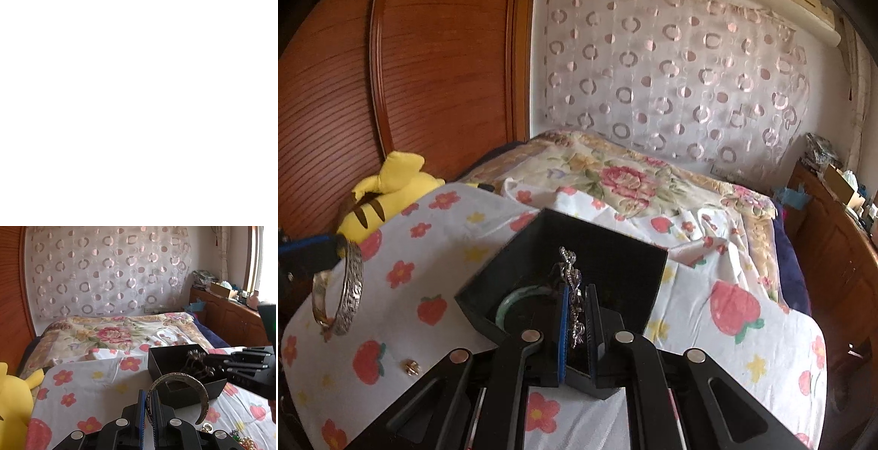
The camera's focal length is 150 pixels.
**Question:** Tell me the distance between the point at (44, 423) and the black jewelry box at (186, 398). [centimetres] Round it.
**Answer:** 27 centimeters

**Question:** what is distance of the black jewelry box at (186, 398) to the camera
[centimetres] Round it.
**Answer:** Estimated at 22 centimeters.

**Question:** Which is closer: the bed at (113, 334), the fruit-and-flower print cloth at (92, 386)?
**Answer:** The fruit-and-flower print cloth is closer.

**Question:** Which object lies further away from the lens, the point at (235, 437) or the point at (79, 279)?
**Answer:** The point at (79, 279) is further away.

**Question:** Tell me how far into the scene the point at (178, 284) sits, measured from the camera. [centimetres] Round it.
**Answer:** The depth is 203 centimeters.

